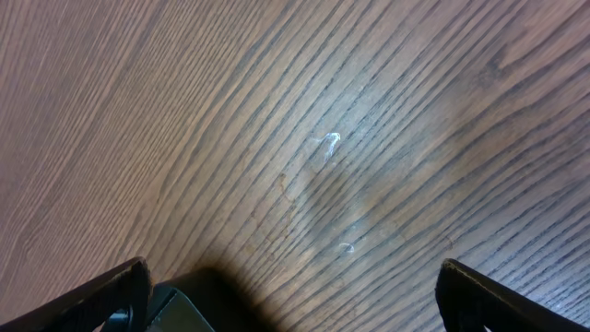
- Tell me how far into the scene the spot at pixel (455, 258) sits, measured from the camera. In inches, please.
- 6.7 in
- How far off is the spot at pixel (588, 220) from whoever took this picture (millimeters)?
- 148 mm
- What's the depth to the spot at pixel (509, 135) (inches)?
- 6.1 in
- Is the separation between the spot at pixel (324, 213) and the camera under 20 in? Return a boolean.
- True
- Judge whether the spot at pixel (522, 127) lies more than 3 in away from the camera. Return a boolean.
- True
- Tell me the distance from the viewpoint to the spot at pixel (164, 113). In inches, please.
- 9.2 in
